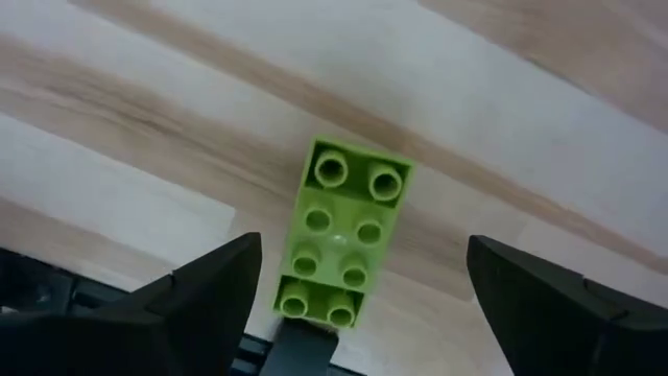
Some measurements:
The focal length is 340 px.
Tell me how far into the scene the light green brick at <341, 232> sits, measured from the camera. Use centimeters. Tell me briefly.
The estimated depth of the light green brick at <341, 232> from the camera is 10.7 cm.

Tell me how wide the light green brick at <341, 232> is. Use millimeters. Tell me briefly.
The real width of the light green brick at <341, 232> is roughly 31 mm.

